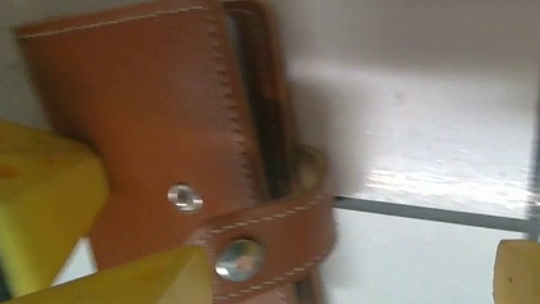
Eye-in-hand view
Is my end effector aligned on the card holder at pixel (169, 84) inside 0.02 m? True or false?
false

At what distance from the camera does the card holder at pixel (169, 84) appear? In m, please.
0.123

